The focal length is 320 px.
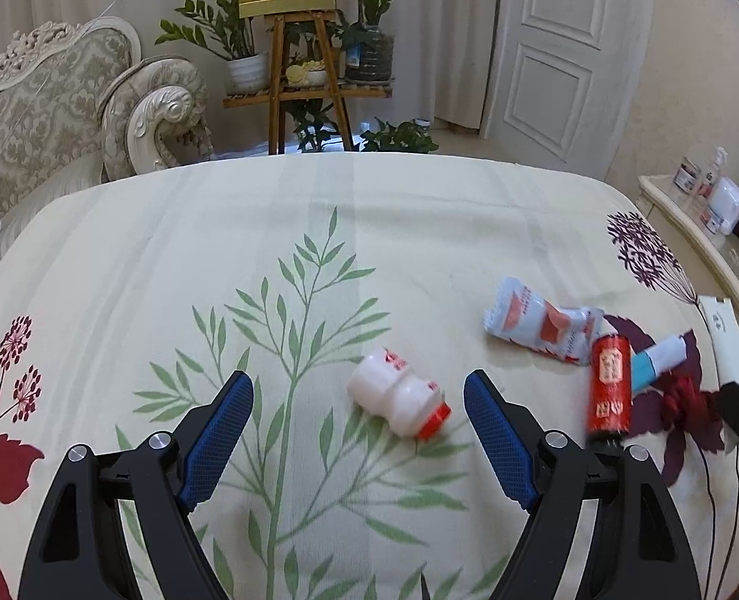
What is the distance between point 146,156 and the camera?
60.2 cm

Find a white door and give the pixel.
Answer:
[560,46]

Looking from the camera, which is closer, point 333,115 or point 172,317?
point 172,317

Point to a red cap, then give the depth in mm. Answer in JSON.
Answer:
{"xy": [434, 421], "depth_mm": 113}

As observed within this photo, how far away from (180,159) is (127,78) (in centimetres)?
38.3

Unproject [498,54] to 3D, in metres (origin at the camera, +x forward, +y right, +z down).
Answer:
(1.343, 0.773, -1.431)

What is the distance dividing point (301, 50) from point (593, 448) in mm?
1222

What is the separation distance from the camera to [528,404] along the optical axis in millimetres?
132

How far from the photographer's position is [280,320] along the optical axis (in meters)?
0.158

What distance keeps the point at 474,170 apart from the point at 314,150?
0.970 m

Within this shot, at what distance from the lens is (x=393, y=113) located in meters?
1.607

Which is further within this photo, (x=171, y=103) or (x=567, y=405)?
(x=171, y=103)

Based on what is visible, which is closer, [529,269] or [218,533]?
[218,533]

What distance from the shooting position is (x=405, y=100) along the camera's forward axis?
1574 mm

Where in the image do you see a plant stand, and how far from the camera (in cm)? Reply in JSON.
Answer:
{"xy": [302, 88], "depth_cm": 86.7}

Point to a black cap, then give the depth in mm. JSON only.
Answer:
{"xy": [607, 439], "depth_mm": 104}

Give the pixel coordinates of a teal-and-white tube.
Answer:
[656,359]

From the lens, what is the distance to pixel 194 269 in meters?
0.178

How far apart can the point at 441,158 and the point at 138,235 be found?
0.271 m

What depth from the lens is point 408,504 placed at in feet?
0.347

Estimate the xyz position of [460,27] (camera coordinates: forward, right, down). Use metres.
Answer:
(1.250, 0.528, -1.523)

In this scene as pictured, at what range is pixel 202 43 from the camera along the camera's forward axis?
0.641m

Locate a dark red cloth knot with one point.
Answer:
[684,403]
